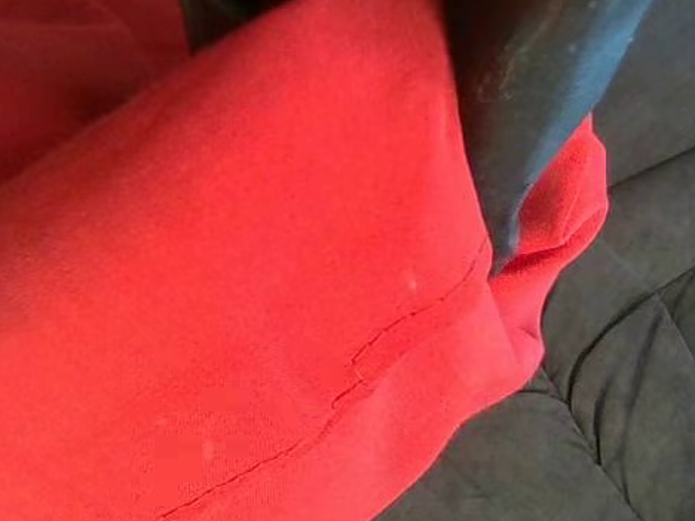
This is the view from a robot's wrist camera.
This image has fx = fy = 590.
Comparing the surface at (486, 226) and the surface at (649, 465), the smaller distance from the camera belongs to the surface at (486, 226).
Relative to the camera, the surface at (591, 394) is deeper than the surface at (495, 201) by 20 inches.
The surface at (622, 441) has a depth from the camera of 22 inches.
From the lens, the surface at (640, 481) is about 21 inches away.
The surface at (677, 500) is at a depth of 21 inches.
